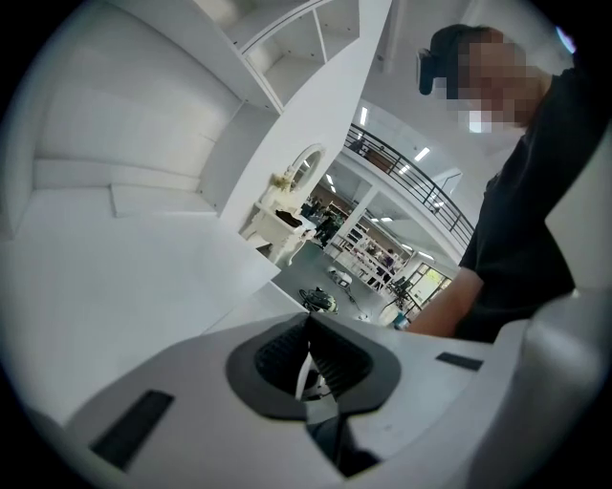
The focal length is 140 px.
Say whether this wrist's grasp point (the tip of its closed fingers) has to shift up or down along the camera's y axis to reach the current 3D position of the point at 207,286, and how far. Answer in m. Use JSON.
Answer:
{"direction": "down", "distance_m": 0.047}

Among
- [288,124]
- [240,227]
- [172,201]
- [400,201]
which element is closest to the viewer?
[172,201]

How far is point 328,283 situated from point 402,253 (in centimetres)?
427.6

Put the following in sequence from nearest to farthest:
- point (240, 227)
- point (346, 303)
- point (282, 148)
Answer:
point (282, 148)
point (240, 227)
point (346, 303)

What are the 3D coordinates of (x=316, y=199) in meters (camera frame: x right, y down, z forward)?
(0.513, -1.968, 6.215)

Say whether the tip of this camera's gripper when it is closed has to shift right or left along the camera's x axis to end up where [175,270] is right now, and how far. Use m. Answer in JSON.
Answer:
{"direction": "left", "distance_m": 0.303}

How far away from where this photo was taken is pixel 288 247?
134.4cm

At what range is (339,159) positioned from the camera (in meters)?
3.607

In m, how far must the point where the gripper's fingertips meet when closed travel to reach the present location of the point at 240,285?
0.322

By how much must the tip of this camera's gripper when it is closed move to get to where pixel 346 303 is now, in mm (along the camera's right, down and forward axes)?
(786, 1100, 2501)

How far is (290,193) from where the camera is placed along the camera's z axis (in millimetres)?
1567

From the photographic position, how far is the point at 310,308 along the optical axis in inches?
68.81

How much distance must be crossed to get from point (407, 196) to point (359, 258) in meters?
2.290

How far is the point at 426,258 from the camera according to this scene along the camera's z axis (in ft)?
17.353

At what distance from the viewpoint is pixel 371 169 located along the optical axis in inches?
133.90

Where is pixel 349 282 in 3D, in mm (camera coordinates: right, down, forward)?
(983, 866, 3088)

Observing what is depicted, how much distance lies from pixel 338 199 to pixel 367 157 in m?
2.471

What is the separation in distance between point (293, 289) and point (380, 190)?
3368mm

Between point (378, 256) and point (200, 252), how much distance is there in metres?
5.290

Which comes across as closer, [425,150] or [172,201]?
[172,201]

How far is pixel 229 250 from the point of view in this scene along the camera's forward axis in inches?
17.83

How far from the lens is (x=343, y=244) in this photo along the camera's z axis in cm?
402.6

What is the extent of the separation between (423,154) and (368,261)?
15.177ft

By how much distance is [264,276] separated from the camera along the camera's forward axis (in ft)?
1.522

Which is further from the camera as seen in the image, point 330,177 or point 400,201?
point 330,177

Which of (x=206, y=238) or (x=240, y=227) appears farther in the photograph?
(x=240, y=227)

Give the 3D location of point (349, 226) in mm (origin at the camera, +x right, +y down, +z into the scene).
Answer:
(1203, -457, 3834)
